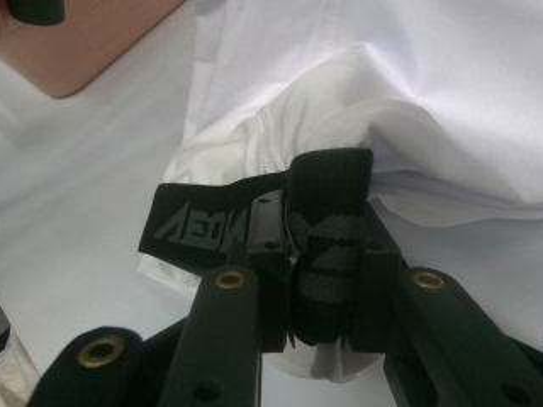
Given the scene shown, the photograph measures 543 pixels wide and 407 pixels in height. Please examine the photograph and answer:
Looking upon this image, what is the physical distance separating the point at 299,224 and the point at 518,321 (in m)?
0.131

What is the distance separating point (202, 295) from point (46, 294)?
0.727 feet

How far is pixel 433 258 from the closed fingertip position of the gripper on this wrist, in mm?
99

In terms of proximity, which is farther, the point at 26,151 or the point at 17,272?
the point at 26,151

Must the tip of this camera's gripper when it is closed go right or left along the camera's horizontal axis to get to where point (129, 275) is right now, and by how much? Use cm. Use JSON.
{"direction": "left", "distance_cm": 9.6}

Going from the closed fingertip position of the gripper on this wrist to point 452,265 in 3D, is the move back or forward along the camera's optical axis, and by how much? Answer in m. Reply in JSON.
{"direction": "forward", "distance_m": 0.063}

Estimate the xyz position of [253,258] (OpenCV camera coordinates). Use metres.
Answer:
(-0.004, 0.011, 0.077)

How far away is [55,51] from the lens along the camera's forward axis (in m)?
0.295

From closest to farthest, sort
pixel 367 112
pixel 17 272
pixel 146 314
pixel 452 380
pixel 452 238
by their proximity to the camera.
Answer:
pixel 452 380 < pixel 367 112 < pixel 452 238 < pixel 146 314 < pixel 17 272

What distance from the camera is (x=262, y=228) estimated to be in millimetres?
86

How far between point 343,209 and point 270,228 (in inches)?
0.68

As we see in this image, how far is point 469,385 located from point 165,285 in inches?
7.55

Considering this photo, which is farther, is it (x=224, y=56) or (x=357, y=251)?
(x=224, y=56)

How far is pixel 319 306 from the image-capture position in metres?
0.080

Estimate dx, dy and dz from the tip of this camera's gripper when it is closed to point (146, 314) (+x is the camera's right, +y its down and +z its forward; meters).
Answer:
(-0.080, 0.058, 0.099)

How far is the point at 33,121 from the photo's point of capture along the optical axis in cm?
33.1

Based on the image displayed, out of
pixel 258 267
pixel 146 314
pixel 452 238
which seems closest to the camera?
pixel 258 267

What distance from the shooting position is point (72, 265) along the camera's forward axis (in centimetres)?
24.4

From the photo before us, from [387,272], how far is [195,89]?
248mm

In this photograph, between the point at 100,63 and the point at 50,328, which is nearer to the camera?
the point at 50,328

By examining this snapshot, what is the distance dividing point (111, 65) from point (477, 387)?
37.4cm

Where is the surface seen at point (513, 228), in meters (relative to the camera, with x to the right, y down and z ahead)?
(0.115, 0.012, 0.175)

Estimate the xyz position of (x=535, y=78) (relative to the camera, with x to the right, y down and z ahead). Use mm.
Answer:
(149, -71, 207)

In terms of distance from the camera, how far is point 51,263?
25.0cm

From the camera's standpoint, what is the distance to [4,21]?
0.568 ft

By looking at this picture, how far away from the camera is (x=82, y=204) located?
267 mm

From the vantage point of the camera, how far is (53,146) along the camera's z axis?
0.307m
